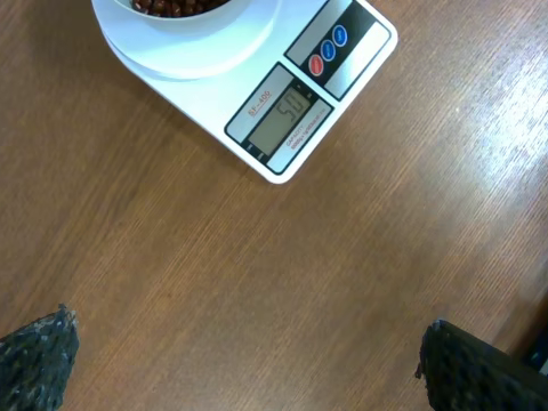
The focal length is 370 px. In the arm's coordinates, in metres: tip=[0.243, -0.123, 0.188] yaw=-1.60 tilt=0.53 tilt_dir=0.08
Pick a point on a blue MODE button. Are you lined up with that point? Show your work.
Blue MODE button: at (339, 30)
Going straight down, the gripper lands at: (269, 266)
Gap right in the picture ≈ 0.054 m
Gap up in the picture ≈ 0.181 m
Picture right, in the arm's axes = (cos(yaw), sin(yaw)) = (cos(-1.60), sin(-1.60)) = (-0.029, -1.000)
Picture up, in the arm's axes = (-sin(yaw), cos(yaw)) = (1.000, -0.029)
Move = gap right × picture right + gap up × picture up = 0.054 × (-0.029, -1.000) + 0.181 × (1.000, -0.029) = (0.179, -0.059) m
New position = tip + move = (0.243, -0.123) + (0.179, -0.059) = (0.422, -0.182) m
Distance to move = √(0.179² + (-0.059)²) = 0.188 m
Lined up (within 0.02 m)? 0.188 ≥ 0.02, so no
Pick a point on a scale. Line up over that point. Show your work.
Scale: at (263, 64)
Going straight down, the gripper lands at: (269, 266)
Gap right in the picture ≈ -0.004 m
Gap up in the picture ≈ 0.153 m
Picture right, in the arm's axes = (cos(yaw), sin(yaw)) = (cos(-1.60), sin(-1.60)) = (-0.029, -1.000)
Picture up, in the arm's axes = (-sin(yaw), cos(yaw)) = (1.000, -0.029)
Move = gap right × picture right + gap up × picture up = -0.004 × (-0.029, -1.000) + 0.153 × (1.000, -0.029) = (0.153, 0.000) m
New position = tip + move = (0.243, -0.123) + (0.153, 0.000) = (0.396, -0.123) m
Distance to move = √(0.153² + 0.000²) = 0.153 m
Lined up before the move (within 0.02 m)? 0.153 ≥ 0.02, so no
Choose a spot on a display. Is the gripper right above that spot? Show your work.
Display: at (291, 107)
Going straight down, the gripper lands at: (269, 266)
Gap right in the picture ≈ 0.017 m
Gap up in the picture ≈ 0.122 m
Picture right, in the arm's axes = (cos(yaw), sin(yaw)) = (cos(-1.60), sin(-1.60)) = (-0.029, -1.000)
Picture up, in the arm's axes = (-sin(yaw), cos(yaw)) = (1.000, -0.029)
Move = gap right × picture right + gap up × picture up = 0.017 × (-0.029, -1.000) + 0.122 × (1.000, -0.029) = (0.122, -0.021) m
New position = tip + move = (0.243, -0.123) + (0.122, -0.021) = (0.365, -0.144) m
Distance to move = √(0.122² + (-0.021)²) = 0.124 m
Lined up (within 0.02 m)? 0.124 ≥ 0.02, so no
